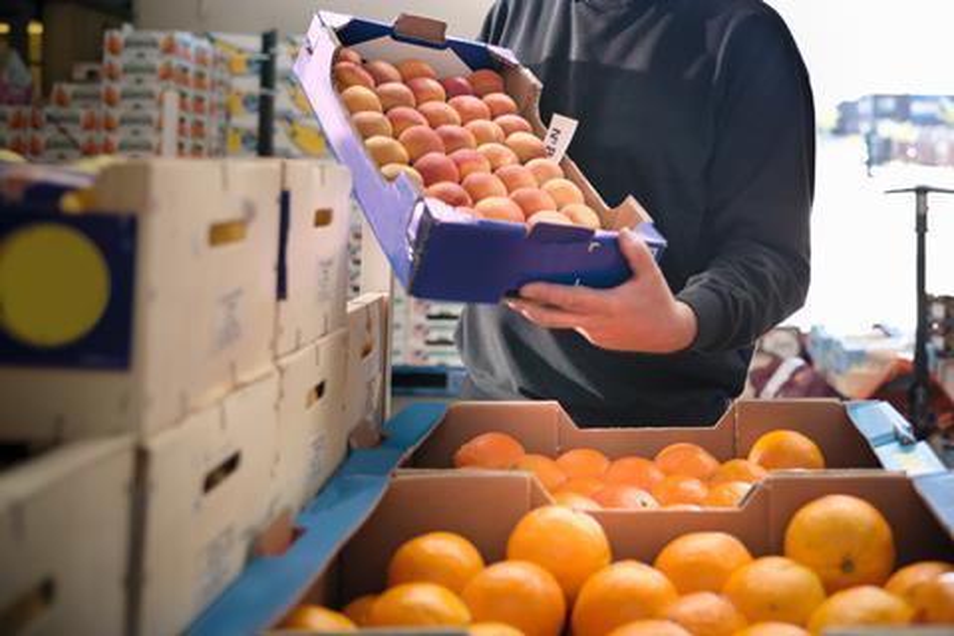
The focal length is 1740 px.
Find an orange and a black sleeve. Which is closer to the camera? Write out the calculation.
Orange: at (841, 541), depth ~ 134.4 cm
Black sleeve: at (758, 189), depth ~ 182.6 cm
Compare the depths: 134.4 < 182.6
Closer to the camera: orange
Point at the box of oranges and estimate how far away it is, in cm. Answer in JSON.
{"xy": [672, 448], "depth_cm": 162.2}
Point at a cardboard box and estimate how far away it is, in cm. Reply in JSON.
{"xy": [722, 440], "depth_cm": 169.9}
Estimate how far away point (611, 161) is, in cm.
188.9
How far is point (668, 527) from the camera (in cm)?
140.8
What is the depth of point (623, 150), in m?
1.885
